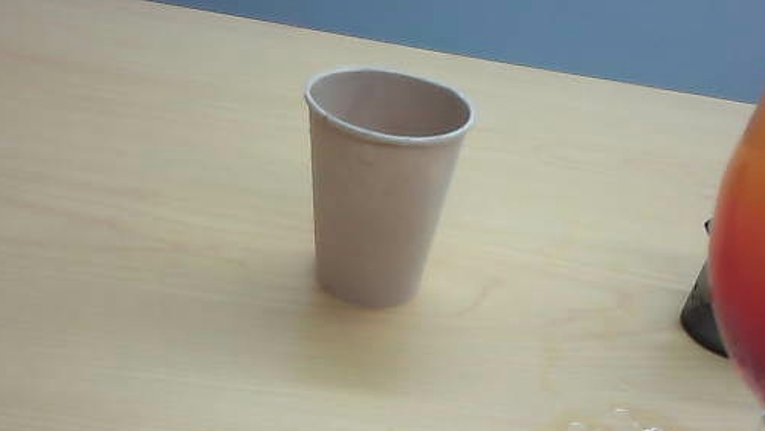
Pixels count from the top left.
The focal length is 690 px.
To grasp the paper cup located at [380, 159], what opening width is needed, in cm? I'd say 5.8 cm.
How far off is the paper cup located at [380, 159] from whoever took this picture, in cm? The depth is 27.9 cm.
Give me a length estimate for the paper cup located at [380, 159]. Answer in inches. It's about 4.4 in long.
